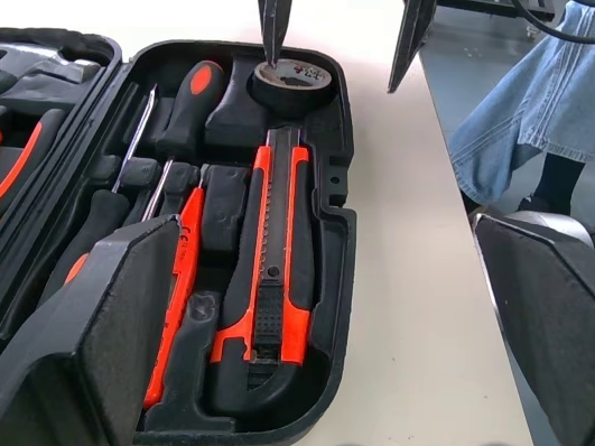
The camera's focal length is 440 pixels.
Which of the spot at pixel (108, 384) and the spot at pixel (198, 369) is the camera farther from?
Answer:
The spot at pixel (198, 369)
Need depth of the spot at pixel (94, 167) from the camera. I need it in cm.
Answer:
About 22.8cm
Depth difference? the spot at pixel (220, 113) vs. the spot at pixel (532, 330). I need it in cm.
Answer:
About 17.3cm
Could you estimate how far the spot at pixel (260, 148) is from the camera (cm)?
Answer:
About 23.8cm
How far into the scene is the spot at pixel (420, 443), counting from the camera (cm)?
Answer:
About 17.4cm
